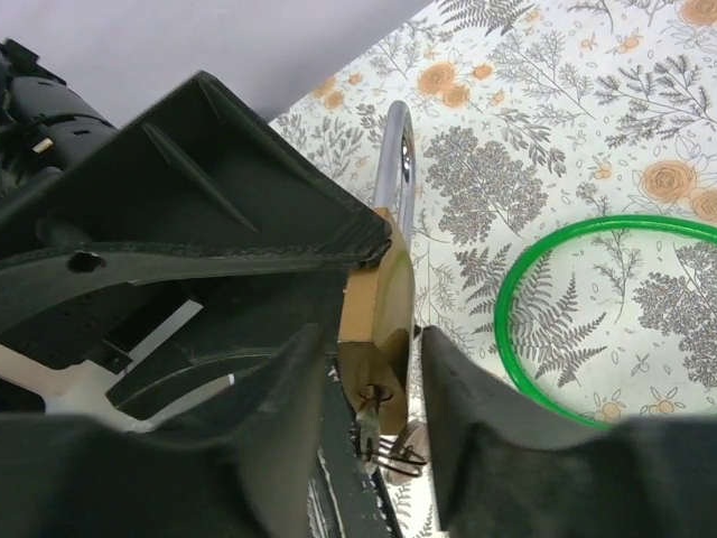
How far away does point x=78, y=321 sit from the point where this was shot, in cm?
About 16.9cm from the camera.
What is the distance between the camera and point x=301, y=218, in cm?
13.4cm or so.
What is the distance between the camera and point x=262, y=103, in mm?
Roughly 724mm from the viewpoint.
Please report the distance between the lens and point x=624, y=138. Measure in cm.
I'd say 43.0cm.
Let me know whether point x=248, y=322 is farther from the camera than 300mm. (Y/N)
N.
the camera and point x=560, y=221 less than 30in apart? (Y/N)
Y.
